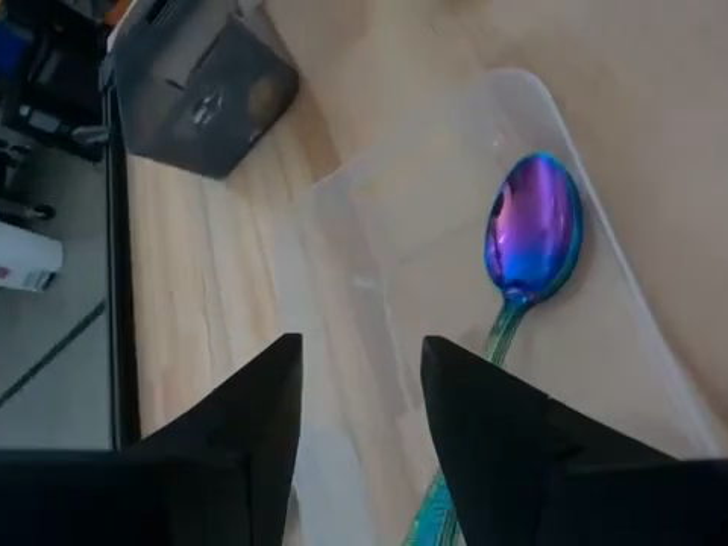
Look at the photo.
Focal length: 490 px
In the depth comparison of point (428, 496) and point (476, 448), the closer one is point (476, 448).
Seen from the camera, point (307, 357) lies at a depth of 31.8 cm.
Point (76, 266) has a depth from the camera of 292.3 cm.
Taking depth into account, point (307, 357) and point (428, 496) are 11.6 cm apart.
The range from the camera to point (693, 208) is 21.2 cm.
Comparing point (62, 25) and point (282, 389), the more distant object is point (62, 25).
